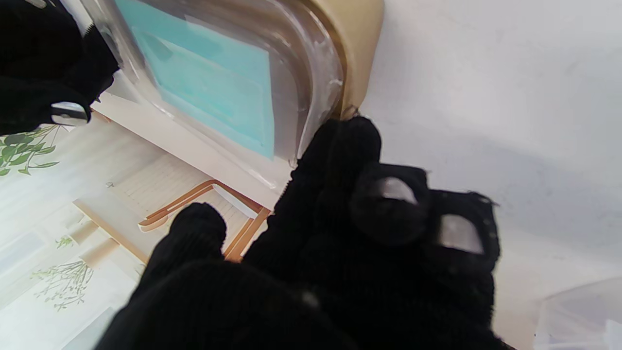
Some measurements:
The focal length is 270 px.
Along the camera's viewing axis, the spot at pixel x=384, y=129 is 7.6 inches out.
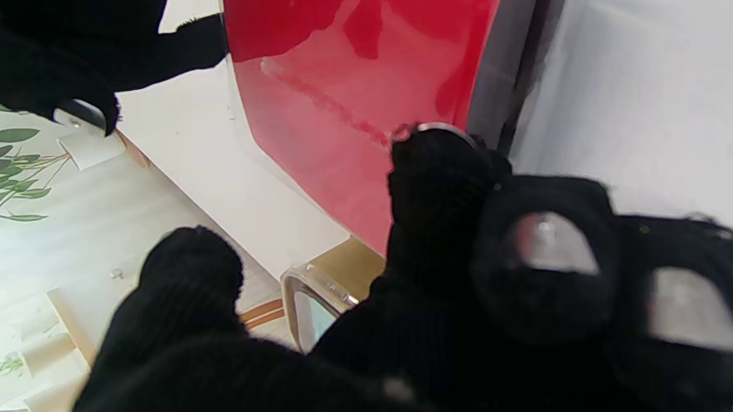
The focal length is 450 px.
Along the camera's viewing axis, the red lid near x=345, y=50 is 6.3 inches out.
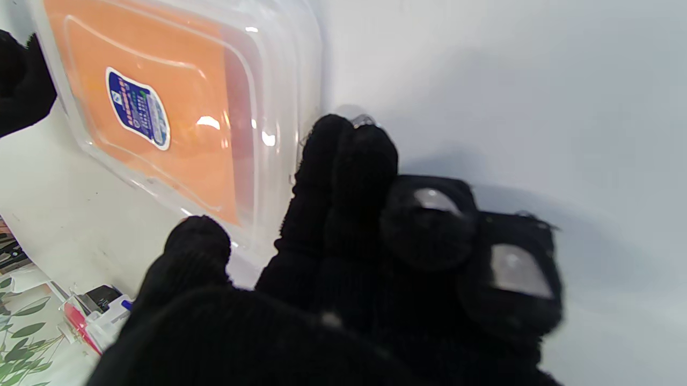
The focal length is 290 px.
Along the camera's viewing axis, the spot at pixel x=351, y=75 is 4.1 inches out.
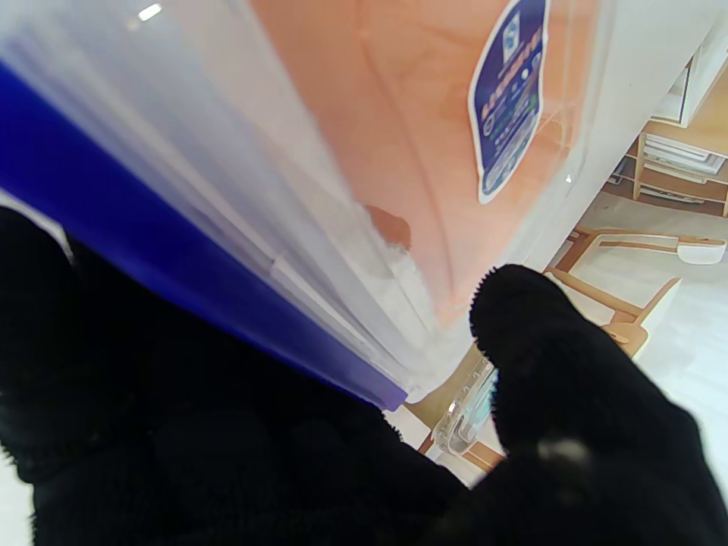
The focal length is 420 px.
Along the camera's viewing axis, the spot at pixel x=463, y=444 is 13.6 inches out.
